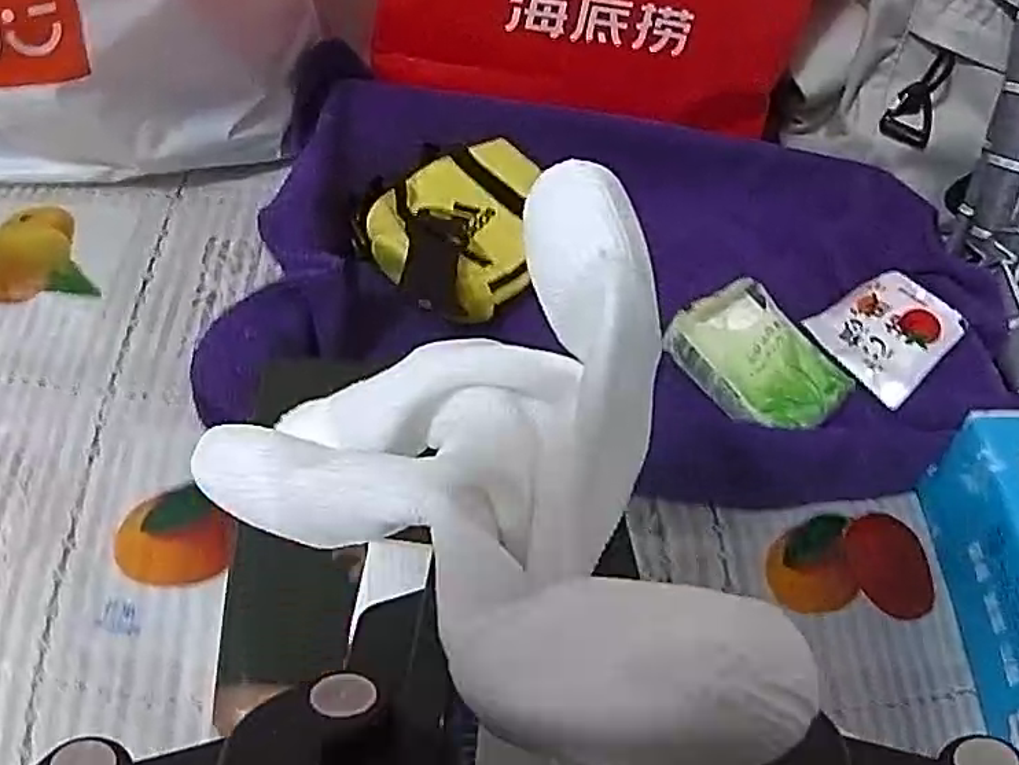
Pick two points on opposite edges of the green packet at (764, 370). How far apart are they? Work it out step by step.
Physical span ~ 7.5 cm
Edges: (696, 301), (816, 423)
Span in the image = sqrt((816 - 696)**2 + (423 - 301)**2) = 171 px
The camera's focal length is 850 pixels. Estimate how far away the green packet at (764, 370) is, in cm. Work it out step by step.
Distance = focal length * physical span / span in the image = 850 * 7.5 / 171 = 37.3 cm
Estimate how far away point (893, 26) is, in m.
0.441
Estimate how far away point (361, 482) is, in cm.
11.1
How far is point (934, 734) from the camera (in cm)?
27.4
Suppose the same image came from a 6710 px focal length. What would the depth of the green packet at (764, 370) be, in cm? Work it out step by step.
Distance = focal length * physical span / span in the image = 6710 * 7.5 / 171 = 294.3 cm
